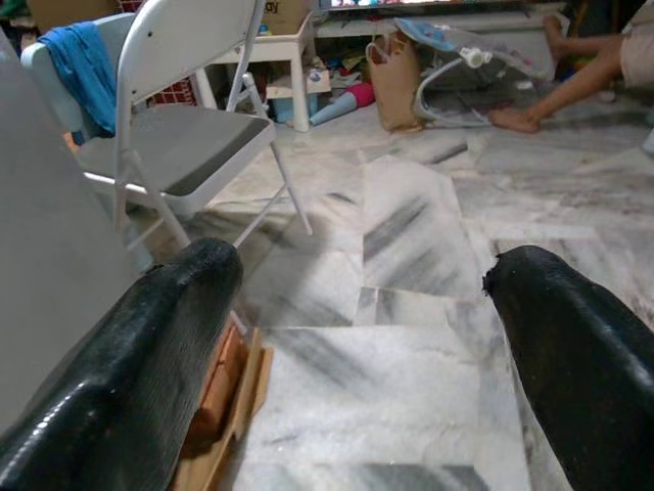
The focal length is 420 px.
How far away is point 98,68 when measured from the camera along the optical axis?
3.084 feet

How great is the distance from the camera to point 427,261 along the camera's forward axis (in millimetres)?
1169

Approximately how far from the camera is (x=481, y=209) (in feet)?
4.35

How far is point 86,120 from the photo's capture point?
97.2 cm

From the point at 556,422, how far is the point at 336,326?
966mm

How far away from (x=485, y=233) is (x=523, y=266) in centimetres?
122.4

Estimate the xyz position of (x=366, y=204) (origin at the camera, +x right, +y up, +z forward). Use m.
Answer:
(0.130, 0.119, 1.396)

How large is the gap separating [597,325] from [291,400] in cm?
90.1

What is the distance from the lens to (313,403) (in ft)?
2.91

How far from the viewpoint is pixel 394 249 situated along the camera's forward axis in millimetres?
1216

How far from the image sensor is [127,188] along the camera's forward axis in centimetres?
81.6

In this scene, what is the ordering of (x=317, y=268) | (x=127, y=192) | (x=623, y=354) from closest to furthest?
(x=623, y=354) < (x=127, y=192) < (x=317, y=268)

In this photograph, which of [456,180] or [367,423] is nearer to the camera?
[367,423]

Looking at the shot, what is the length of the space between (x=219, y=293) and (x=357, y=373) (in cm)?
88.9

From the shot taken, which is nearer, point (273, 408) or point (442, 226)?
point (273, 408)

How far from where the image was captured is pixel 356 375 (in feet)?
3.03

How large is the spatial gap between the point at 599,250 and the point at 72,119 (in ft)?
4.57

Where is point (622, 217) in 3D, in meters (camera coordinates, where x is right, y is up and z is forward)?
(0.892, 0.066, 1.248)

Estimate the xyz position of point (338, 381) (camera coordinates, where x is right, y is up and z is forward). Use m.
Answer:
(0.025, -0.314, 0.919)

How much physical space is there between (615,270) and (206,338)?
4.196ft

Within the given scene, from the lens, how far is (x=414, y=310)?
3.424 feet

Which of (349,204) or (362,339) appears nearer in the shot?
(362,339)

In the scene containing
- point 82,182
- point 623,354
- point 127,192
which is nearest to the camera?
point 623,354
